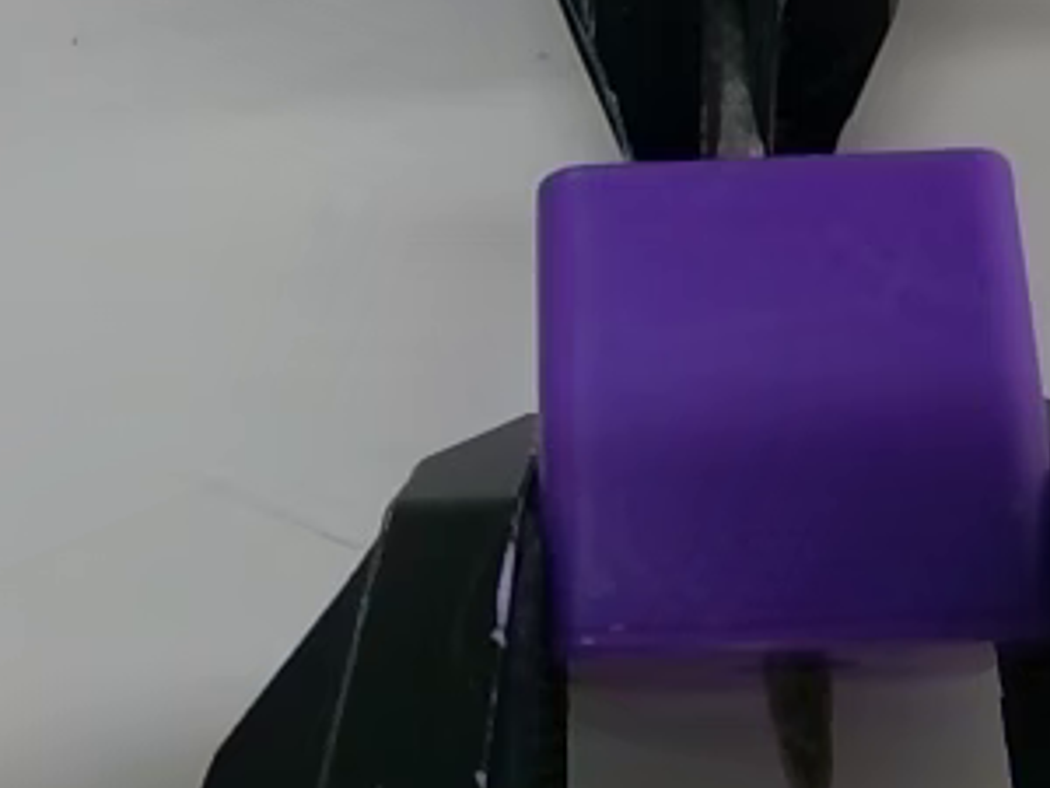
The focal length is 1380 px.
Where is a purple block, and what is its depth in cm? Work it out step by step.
Position in the image: (796, 404)
Opposite edges: (541, 415), (1041, 394)
Apparent span = √((1041 − 541)² + (415 − 394)²) = 500 px
Actual span ≈ 2.8 cm
Depth = focal length × actual span / apparent span = 1380 × 2.8 / 500 = 7.7 cm
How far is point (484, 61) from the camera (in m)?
0.110
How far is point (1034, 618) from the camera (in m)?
0.071
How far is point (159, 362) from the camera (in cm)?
10.5
